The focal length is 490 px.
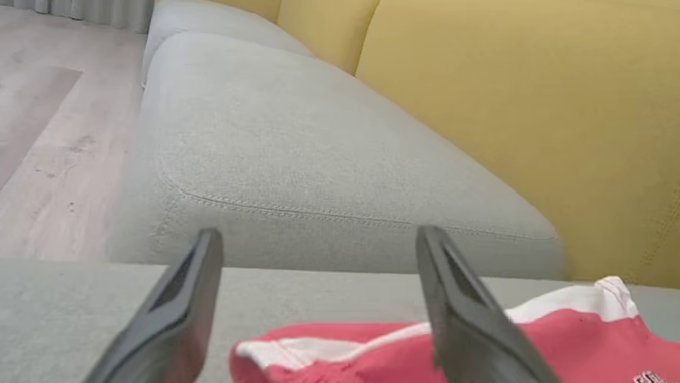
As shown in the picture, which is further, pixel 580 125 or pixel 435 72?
pixel 435 72

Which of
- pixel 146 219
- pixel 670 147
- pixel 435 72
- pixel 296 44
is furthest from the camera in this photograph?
pixel 296 44

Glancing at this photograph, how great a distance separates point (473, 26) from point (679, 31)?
0.438m

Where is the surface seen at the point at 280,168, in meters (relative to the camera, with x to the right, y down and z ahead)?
(-0.067, -0.025, 0.550)

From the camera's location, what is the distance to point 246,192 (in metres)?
0.503

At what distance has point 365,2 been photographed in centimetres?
157.0

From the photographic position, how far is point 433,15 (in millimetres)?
1191

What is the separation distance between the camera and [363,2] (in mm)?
1578

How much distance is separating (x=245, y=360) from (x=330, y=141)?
504 millimetres

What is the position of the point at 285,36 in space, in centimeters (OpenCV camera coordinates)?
(-21.5, -60.8, 192.2)

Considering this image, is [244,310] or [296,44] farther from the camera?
[296,44]

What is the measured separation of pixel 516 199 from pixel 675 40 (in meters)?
0.283

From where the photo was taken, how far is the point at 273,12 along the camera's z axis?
261.8cm

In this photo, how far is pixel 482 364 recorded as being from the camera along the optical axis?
76 millimetres

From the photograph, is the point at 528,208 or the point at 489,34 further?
the point at 489,34

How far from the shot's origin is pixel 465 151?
98.1 cm

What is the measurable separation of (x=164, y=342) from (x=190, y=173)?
0.458 meters

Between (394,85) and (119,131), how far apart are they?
853 millimetres

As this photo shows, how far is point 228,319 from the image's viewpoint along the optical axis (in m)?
0.252

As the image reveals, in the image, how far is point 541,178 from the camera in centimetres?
78.9

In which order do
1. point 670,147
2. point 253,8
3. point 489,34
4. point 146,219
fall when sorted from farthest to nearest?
1. point 253,8
2. point 489,34
3. point 670,147
4. point 146,219

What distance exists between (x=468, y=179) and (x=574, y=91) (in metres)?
0.223

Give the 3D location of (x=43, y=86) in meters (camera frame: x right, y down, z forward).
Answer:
(-1.060, -0.377, 1.694)
